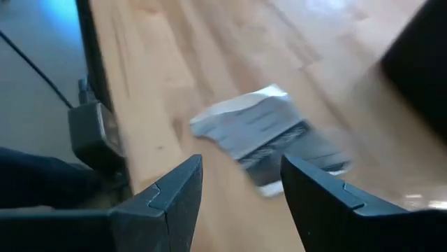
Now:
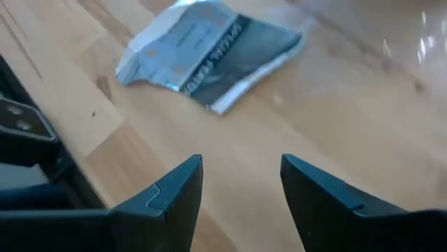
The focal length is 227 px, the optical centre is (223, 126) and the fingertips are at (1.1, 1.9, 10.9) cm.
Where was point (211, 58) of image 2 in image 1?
[271, 146]
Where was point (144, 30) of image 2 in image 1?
[227, 101]
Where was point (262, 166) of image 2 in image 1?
out of view
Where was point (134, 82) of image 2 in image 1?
[204, 138]
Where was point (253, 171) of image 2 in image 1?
out of view
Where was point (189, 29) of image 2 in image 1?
[261, 114]
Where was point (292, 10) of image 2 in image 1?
[345, 136]
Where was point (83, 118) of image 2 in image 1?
[149, 147]
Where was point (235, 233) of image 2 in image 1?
out of view
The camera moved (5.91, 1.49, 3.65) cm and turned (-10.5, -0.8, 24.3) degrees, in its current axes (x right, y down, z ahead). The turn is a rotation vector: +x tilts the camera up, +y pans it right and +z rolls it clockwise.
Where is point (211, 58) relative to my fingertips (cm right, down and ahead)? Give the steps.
Same point in image 1: (271, 146)
Lens distortion: small
With the camera's turn undone = (271, 146) rotated by (10.5, 0.8, -24.3) degrees = (270, 83)
Shift in x = 270 - 211 = 59 px
Pixels from centre = 270 - 223 = 47 px
Depth = (focal length · move right - pixels from centre · move ahead) / shift = (227 · 5.91 - 47 · 3.65) / 59 = (1341.57 - 171.55) / 59 = 1170.02 / 59 = 19.8 cm
Right of the camera = (x - centre x) · depth / focal length = (211 - 223) · 19.8 / 227 = -1.0 cm
Down from the camera = (y - centre y) · depth / focal length = (58 - 126) · 19.8 / 227 = -5.9 cm
From the fingertips = (right, down, depth) - fingertips = (-1.0, -5.9, 19.8) - (1.1, 1.9, 10.9) = (-2.1, -7.8, 8.9) cm
Between the fingers? no
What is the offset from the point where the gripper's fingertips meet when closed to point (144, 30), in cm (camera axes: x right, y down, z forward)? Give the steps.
Same point in image 1: (227, 101)
Lens distortion: small
With the camera's turn undone = (227, 101) rotated by (10.5, 0.8, -24.3) degrees = (210, 59)
Shift in x = 210 - 144 = 66 px
Pixels from centre = 210 - 223 = -13 px
Depth = (focal length · move right - pixels from centre · move ahead) / shift = (227 · 5.91 - (-13) · 3.65) / 66 = (1341.57 - (-47.45)) / 66 = 1389.02 / 66 = 21.0 cm
Right of the camera = (x - centre x) · depth / focal length = (144 - 223) · 21.0 / 227 = -7.3 cm
Down from the camera = (y - centre y) · depth / focal length = (30 - 126) · 21.0 / 227 = -8.9 cm
From the fingertips = (right, down, depth) - fingertips = (-7.3, -8.9, 21.0) - (1.1, 1.9, 10.9) = (-8.4, -10.8, 10.1) cm
Between the fingers? no
